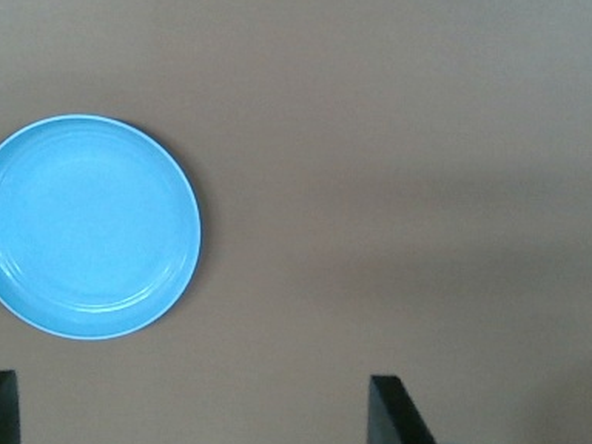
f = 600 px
**Question:** The blue plate located at column 82, row 228 — depth in mm?
**Answer:** Roughly 512 mm

**Question:** Find the depth of the point at column 51, row 336. (in mm)
**Answer:** Roughly 542 mm

**Question:** At what distance from the camera does the point at column 552, row 168 appear in mm?
**Answer:** Roughly 543 mm

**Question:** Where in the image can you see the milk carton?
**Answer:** Not in the image

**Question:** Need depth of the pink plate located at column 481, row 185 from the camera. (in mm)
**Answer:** No pink plate visible

